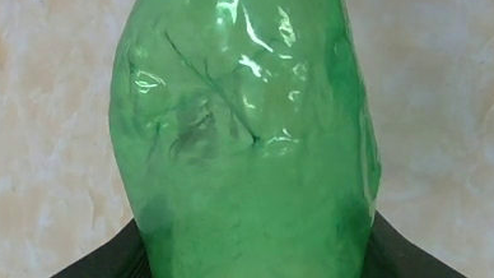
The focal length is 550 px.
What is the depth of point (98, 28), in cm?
38.9
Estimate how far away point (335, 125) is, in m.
0.096
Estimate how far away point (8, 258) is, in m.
0.423
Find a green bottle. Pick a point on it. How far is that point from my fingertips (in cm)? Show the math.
Where the fingertips would meet: pixel (261, 207), depth ≈ 14.9 cm
Green bottle: pixel (242, 125), depth ≈ 9.3 cm
Forward = object depth - fingertip depth = 9.3 - 14.9 = -5.6 cm
Right of the fingertips ≈ -0.3 cm
Down from the fingertips ≈ -2.1 cm
Distance = sqrt(forward^2 + right^2 + down^2) = sqrt((-5.6)^2 + (-0.3)^2 + (-2.1)^2) = 6.0 cm
